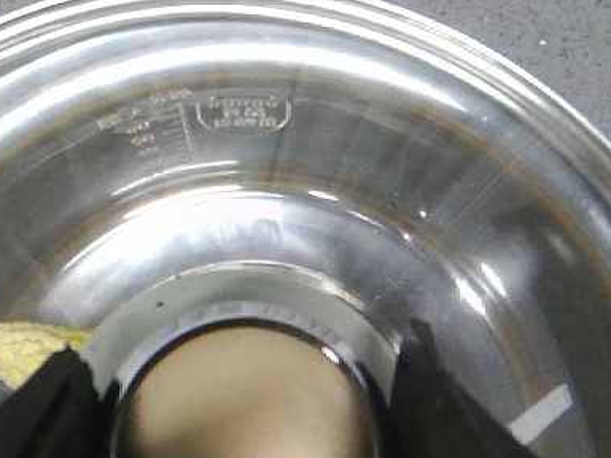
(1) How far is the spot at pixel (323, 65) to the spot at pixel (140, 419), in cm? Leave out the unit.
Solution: 13
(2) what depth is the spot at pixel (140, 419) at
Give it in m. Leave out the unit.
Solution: 0.11
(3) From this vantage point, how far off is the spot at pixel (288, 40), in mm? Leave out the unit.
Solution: 211
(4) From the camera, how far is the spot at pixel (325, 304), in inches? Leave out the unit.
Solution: 5
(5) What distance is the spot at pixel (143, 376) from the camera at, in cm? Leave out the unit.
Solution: 11
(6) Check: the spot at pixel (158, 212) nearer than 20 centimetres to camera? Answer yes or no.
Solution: no
